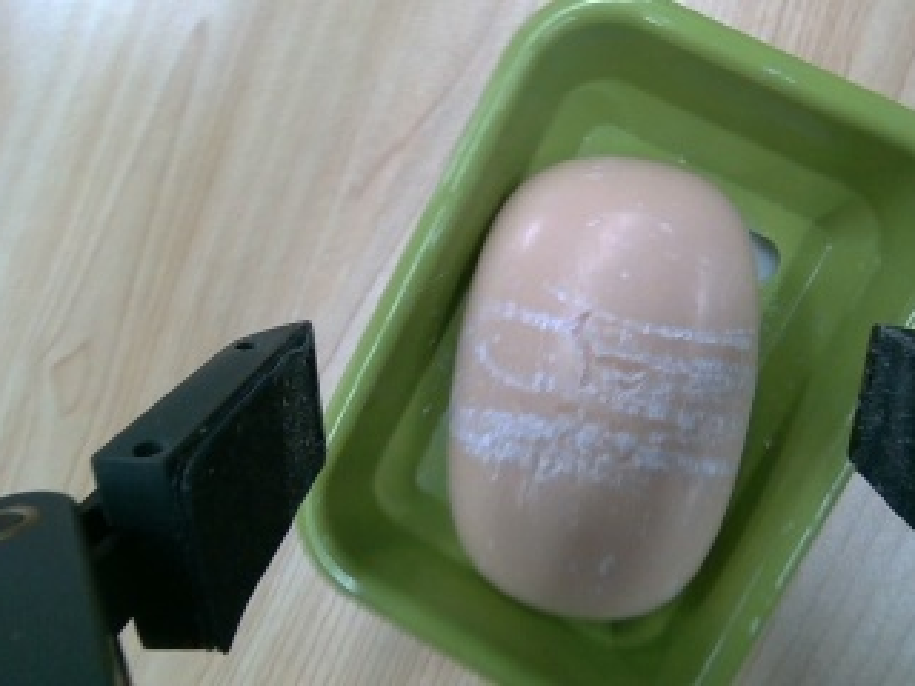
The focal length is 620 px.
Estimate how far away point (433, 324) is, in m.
0.128
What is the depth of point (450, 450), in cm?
12.1
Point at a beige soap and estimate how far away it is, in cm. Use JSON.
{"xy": [604, 387], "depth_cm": 11.0}
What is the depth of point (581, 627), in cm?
12.7
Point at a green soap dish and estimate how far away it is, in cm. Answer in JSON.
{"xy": [627, 78], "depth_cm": 12.1}
